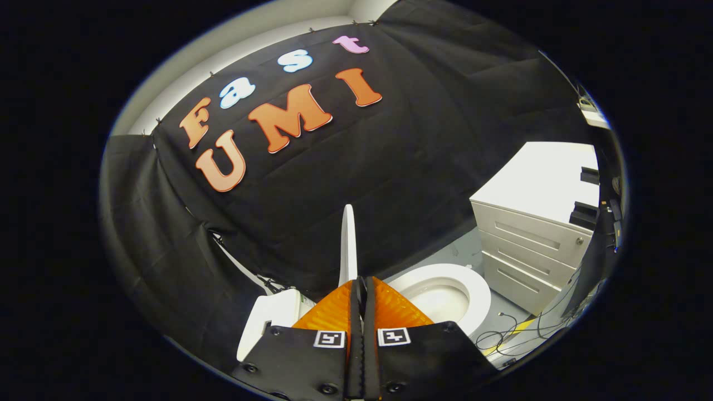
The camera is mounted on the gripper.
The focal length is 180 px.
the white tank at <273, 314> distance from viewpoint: 41cm
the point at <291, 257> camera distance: 113cm
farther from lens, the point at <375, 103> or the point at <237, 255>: The point at <237, 255>
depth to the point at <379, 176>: 102cm
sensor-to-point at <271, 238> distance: 105cm
